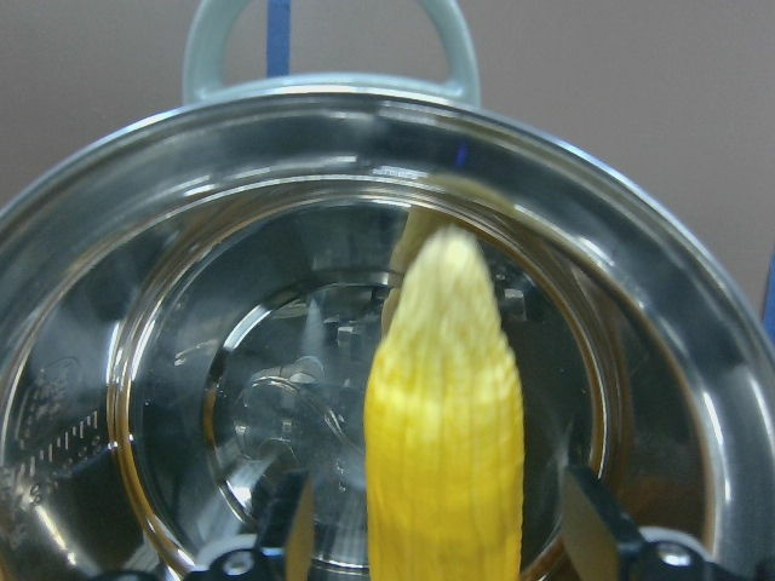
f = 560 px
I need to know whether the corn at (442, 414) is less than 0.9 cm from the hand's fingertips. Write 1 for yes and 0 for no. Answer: 0
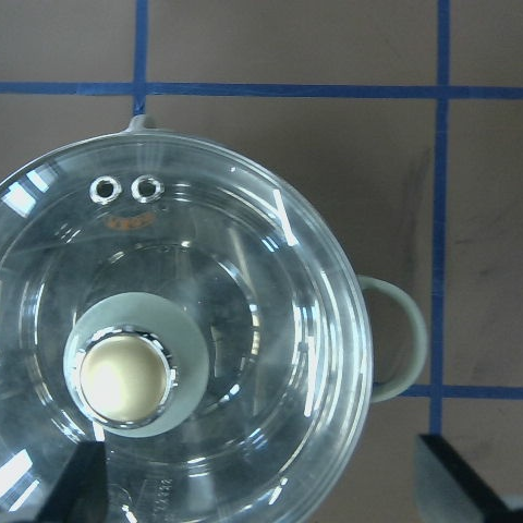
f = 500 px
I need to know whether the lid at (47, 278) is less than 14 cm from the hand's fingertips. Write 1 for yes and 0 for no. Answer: 0
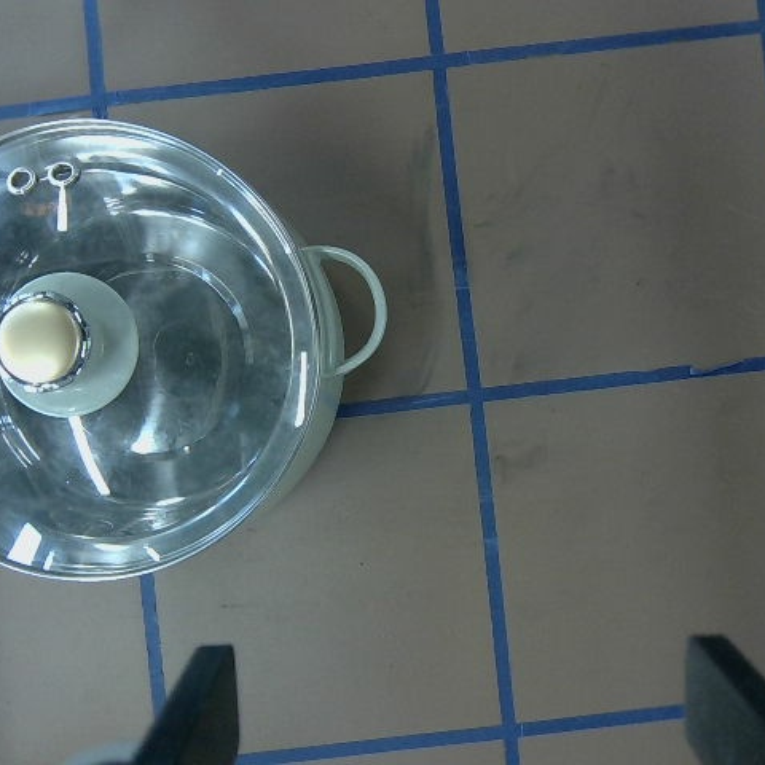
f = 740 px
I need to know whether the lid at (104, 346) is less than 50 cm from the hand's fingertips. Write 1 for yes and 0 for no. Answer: 1
